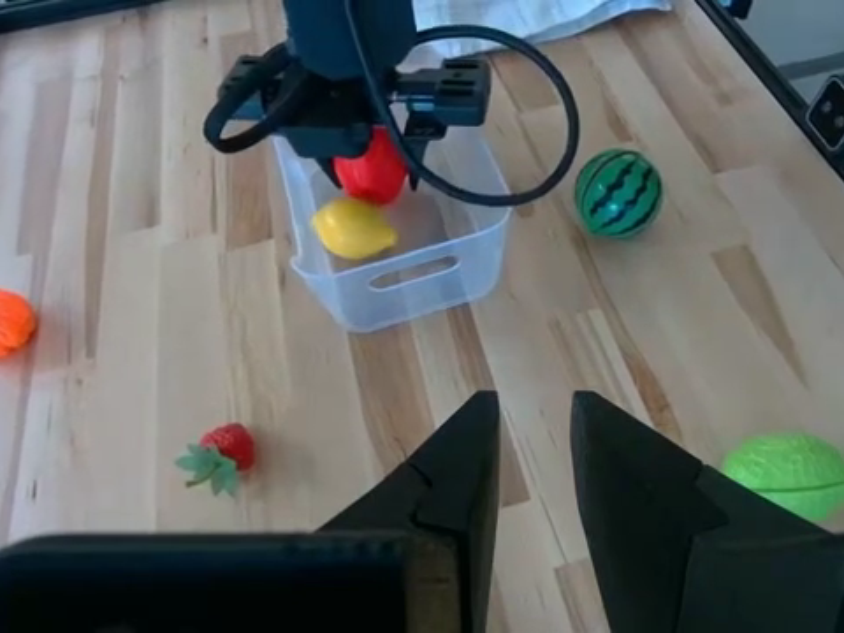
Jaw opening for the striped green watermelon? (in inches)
2.4 inches wide.
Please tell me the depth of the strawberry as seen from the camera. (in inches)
The depth is 13.0 inches.
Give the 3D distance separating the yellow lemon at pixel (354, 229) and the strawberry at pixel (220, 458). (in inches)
Roughly 6.5 inches in a straight line.
